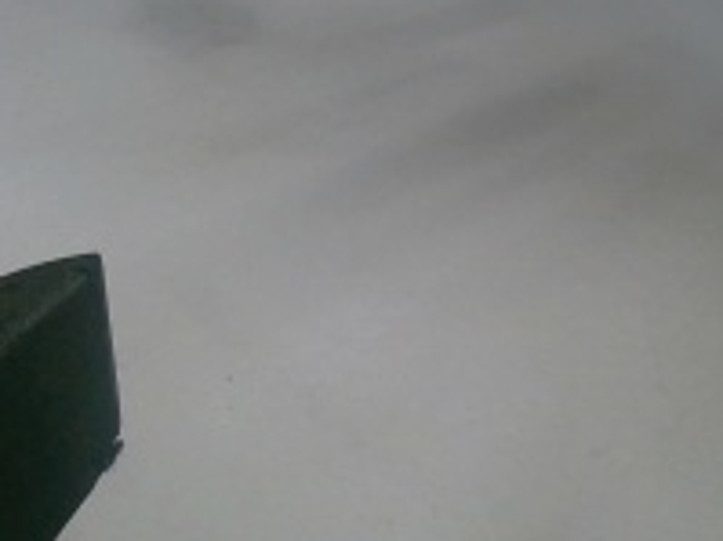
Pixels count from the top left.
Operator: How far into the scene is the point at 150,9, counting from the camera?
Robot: Approximately 13.8 inches.
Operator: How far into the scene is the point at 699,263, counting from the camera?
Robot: Approximately 11.1 inches.
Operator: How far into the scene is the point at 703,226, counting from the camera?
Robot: Approximately 11.9 inches.
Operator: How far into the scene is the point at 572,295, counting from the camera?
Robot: Approximately 10.1 inches.
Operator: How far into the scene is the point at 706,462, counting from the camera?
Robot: Approximately 8.4 inches.
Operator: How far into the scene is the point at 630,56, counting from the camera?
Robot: Approximately 16.2 inches.
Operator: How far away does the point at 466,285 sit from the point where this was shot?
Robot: Close to 9.9 inches.
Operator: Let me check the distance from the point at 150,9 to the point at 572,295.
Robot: I get 8.8 inches.
